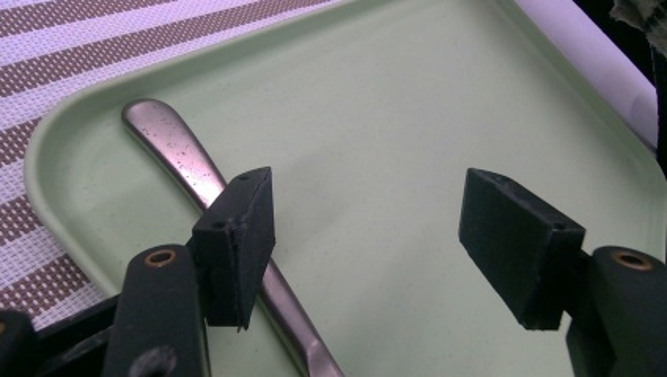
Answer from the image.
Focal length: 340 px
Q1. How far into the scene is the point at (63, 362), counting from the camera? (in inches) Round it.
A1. 2 inches

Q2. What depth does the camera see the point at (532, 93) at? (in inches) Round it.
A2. 11 inches

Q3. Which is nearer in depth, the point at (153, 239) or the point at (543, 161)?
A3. the point at (153, 239)

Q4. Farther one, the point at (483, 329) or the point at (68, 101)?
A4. the point at (483, 329)

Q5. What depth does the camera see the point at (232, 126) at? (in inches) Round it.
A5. 6 inches

